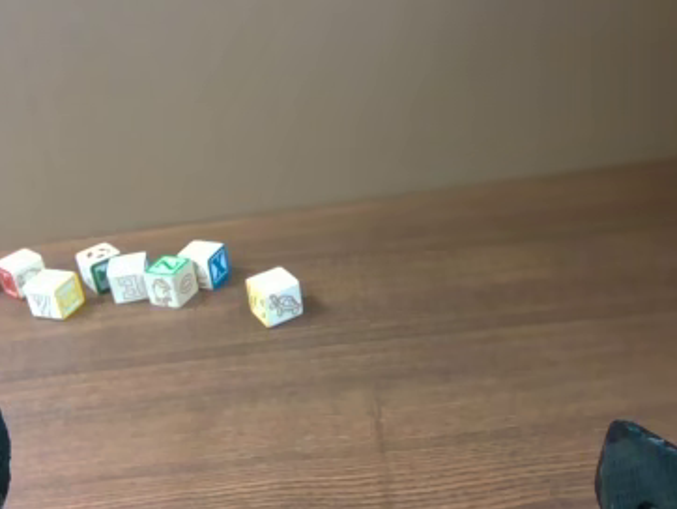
Of the two ends of the x-interval covering the whitish wooden cube near (275, 292) and the outline-printed cube near (171, 281), which, right or left, is set by the outline-printed cube near (171, 281)?
left
Which would survive longer if the image were gradually cropped from the left: the whitish wooden cube near (275, 292) or the outline-printed cube near (171, 281)?
the whitish wooden cube
